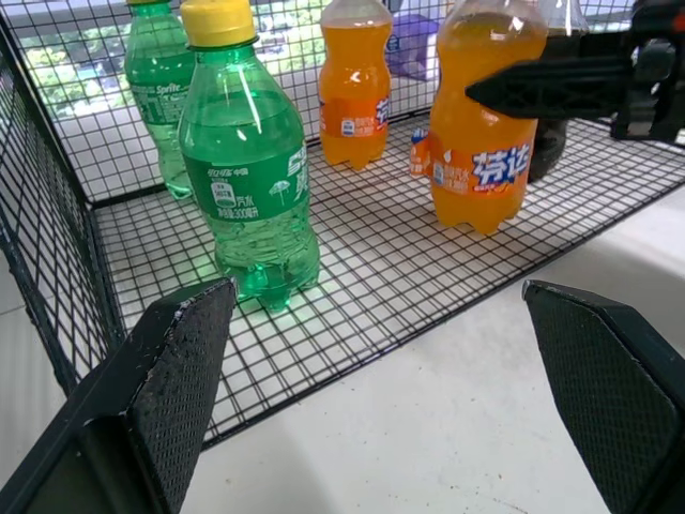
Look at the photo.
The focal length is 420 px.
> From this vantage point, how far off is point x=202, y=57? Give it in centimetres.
Its depth is about 18.8 cm.
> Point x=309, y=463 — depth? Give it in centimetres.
It's 18.7 cm away.
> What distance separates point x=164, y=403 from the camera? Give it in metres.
About 0.065 m.
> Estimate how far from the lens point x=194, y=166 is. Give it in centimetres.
I'd say 21.0 cm.
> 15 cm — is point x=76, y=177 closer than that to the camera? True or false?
False
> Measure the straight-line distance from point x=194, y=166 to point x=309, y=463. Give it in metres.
~0.151 m
